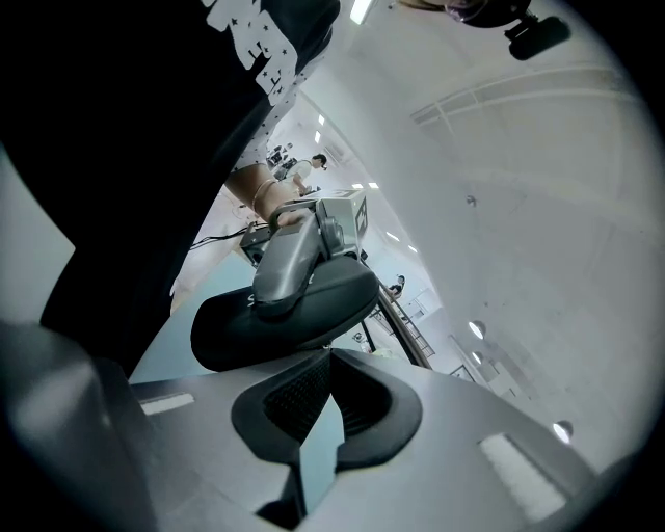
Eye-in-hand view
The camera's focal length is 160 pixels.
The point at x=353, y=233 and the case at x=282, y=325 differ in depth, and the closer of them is the case at x=282, y=325.
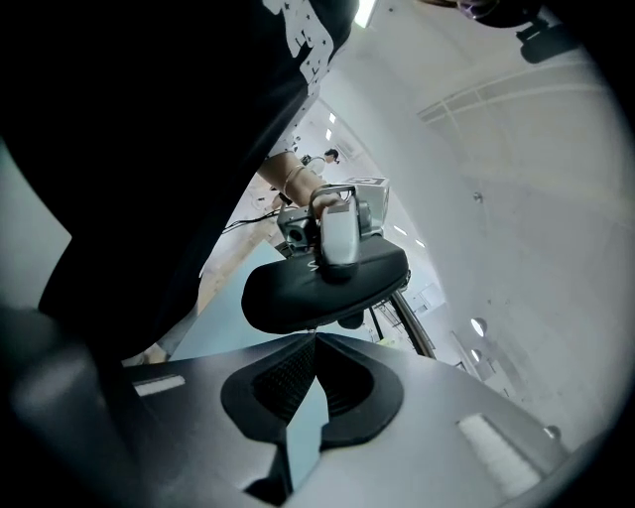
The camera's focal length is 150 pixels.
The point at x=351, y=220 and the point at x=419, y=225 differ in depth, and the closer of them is the point at x=351, y=220.
